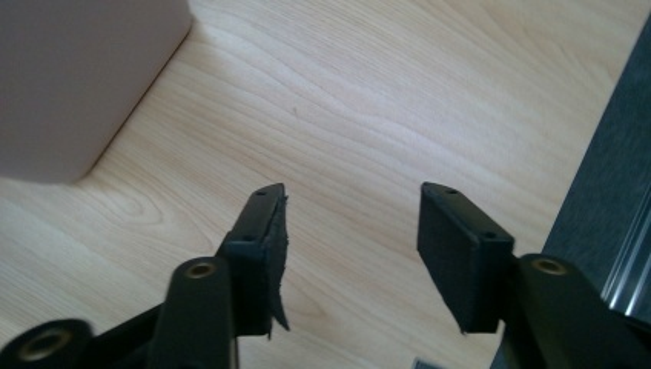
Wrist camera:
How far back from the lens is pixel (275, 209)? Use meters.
Close to 0.090 m.
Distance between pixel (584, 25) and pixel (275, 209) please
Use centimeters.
The distance is about 26.8 cm.
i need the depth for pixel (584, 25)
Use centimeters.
Estimated at 23.2 cm.
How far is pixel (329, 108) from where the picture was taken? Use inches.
Around 8.7 in.
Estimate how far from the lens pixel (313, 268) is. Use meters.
Pixel (313, 268) sits about 0.205 m away.
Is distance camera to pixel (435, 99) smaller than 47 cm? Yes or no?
Yes
